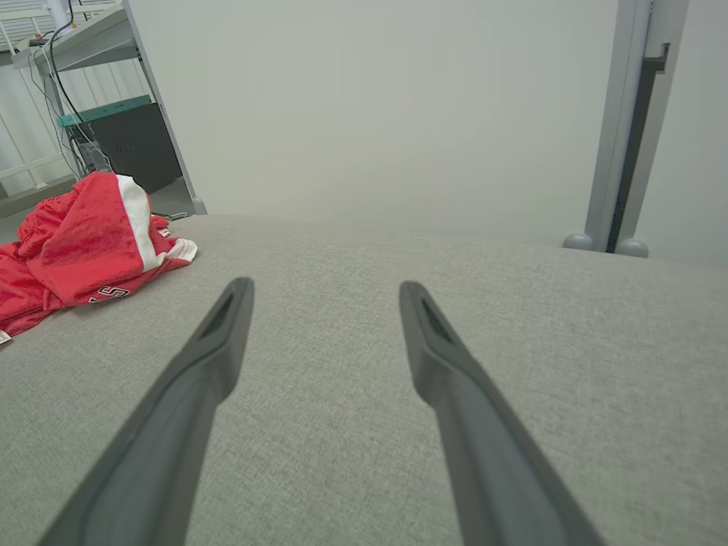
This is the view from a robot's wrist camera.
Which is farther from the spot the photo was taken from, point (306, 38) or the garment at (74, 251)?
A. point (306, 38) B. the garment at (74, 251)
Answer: A
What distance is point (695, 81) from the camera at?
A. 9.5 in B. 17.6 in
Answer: B
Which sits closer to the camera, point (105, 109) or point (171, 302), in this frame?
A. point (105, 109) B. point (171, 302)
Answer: B
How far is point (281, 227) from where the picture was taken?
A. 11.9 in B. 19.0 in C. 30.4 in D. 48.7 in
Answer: B
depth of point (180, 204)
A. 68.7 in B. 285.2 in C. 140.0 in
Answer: A
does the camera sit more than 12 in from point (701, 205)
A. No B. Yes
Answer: B
